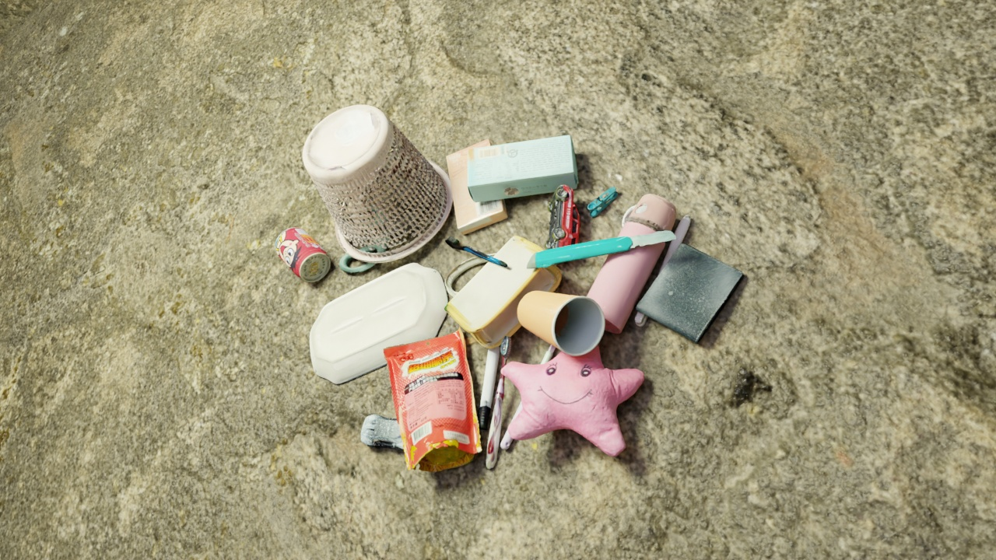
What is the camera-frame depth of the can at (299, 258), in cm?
127.7
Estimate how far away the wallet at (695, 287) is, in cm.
96.5
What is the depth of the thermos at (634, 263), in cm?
101.0
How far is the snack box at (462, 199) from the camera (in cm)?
120.5
